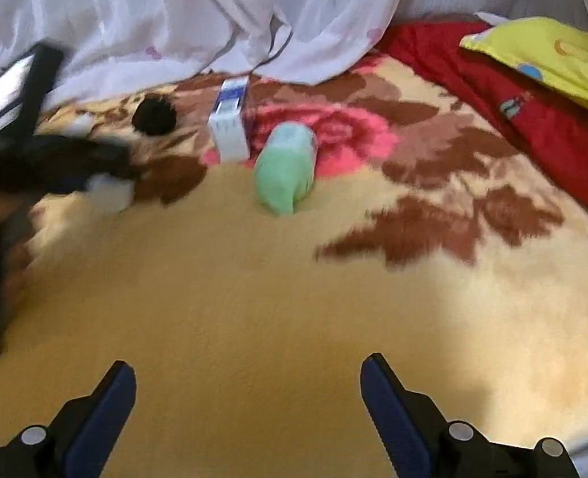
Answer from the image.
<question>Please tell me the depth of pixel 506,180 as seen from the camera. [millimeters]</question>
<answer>Around 289 mm.</answer>
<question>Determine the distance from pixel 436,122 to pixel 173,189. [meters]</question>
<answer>Around 0.31 m.</answer>
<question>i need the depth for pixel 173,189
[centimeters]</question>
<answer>Around 32 cm.</answer>
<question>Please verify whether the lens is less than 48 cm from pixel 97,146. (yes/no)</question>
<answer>Yes.</answer>
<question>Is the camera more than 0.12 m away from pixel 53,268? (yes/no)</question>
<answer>Yes.</answer>
